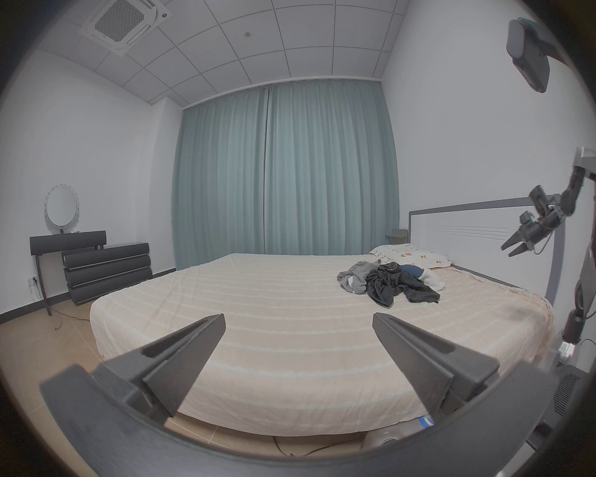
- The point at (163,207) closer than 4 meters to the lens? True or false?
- True
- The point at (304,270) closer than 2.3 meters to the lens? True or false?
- True
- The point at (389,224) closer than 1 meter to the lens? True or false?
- False
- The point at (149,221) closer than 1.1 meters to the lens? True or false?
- False
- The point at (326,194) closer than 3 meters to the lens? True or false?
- True
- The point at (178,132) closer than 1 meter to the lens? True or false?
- False
